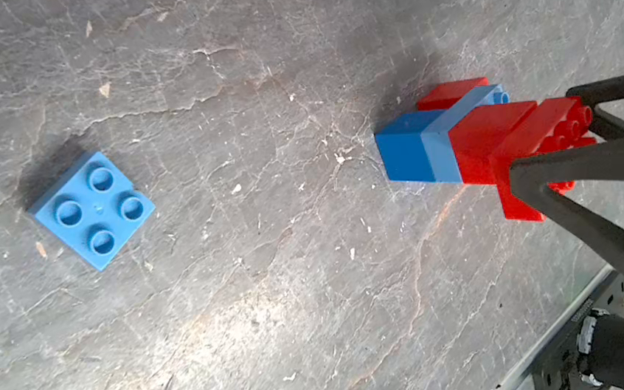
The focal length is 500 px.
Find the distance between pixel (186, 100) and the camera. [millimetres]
235 mm
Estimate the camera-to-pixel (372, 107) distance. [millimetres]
310 mm
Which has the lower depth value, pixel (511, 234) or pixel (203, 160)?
pixel (203, 160)
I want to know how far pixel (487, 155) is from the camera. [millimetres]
254 mm
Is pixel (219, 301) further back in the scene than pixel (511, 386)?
nope
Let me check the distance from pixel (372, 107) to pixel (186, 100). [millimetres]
124 mm
